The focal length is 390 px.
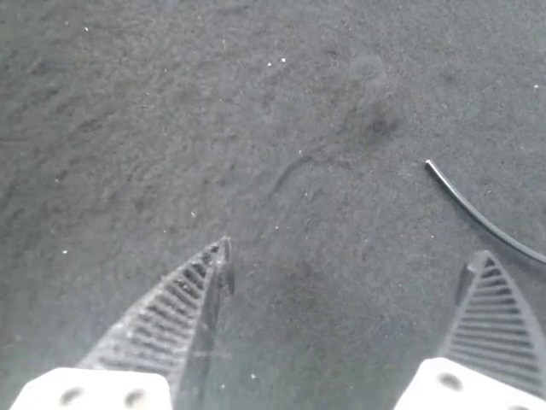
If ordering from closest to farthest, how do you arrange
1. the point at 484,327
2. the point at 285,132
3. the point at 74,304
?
the point at 484,327 < the point at 74,304 < the point at 285,132

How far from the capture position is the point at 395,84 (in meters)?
0.181

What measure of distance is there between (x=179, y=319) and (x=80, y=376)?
25 mm

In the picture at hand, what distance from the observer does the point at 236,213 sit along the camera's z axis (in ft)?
0.535

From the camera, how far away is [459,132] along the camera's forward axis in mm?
177

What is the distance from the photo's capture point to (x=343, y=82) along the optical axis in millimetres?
180

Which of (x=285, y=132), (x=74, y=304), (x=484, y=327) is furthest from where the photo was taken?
(x=285, y=132)

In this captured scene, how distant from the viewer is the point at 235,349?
0.493ft

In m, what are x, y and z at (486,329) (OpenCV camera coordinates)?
(0.049, 0.029, 0.088)

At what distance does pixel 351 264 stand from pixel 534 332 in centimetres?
7.9

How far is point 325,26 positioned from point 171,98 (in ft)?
0.267

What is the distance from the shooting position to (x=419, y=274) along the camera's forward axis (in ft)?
0.526

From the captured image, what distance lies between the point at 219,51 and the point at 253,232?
0.086 metres

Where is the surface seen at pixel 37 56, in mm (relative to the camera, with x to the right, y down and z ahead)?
(-104, -65, 175)

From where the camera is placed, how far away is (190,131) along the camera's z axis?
171mm

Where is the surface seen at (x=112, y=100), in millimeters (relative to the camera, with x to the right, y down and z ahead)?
(-69, -44, 172)

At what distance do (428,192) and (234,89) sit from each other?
0.098 metres

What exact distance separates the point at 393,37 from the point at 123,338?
17.5cm

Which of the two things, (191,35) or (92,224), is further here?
(191,35)

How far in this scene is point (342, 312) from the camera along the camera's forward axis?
15.5 cm

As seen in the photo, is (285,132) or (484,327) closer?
(484,327)

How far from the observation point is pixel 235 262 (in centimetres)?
15.8

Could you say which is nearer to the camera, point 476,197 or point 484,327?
point 484,327
